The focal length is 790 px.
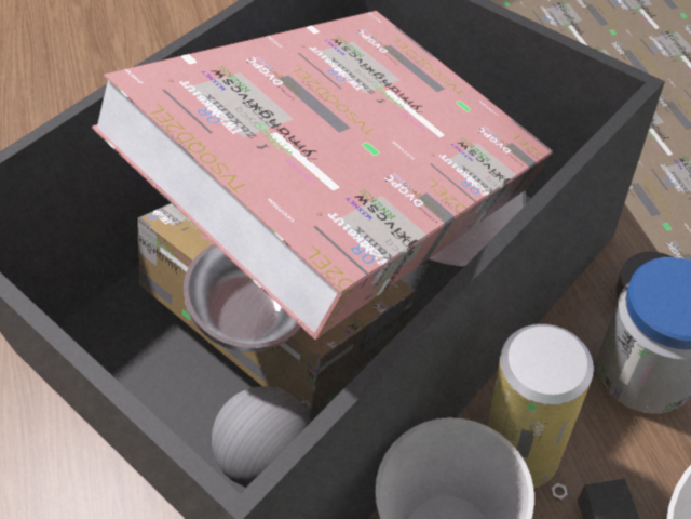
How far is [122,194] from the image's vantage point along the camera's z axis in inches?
24.45

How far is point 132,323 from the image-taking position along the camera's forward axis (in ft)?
2.108

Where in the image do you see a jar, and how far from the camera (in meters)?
[664, 334], 0.494 meters

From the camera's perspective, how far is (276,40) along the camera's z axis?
492 millimetres

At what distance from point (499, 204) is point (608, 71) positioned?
135 mm

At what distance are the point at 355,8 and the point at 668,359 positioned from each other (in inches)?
15.88

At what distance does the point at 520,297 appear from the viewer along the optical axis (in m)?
0.543

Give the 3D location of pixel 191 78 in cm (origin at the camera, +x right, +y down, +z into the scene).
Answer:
(-8.2, -9.7, 42.9)

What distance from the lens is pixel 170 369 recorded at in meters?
0.615

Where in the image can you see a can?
(540, 395)

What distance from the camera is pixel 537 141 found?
1.760 feet

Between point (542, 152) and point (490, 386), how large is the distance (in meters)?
0.180

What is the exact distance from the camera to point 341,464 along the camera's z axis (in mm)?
437

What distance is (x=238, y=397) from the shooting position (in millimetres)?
518

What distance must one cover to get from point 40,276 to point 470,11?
38.3 centimetres

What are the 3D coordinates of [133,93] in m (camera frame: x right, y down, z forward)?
(-0.106, -0.083, 0.400)

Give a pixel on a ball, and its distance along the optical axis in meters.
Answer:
[255,431], 0.495 meters

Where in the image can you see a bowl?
(233,305)
